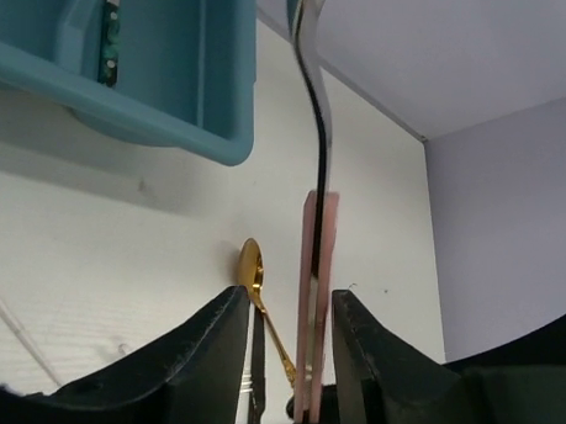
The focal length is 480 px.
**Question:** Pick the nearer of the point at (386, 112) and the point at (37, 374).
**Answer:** The point at (37, 374).

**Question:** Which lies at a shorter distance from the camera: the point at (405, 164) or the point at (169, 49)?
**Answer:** The point at (169, 49).

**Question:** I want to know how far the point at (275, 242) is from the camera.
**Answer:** Approx. 21.2 inches.

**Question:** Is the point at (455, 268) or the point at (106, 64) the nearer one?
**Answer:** The point at (106, 64).

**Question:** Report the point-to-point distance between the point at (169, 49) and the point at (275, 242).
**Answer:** Approx. 8.7 inches.

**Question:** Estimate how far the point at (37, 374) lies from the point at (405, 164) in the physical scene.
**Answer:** Approx. 27.1 inches.

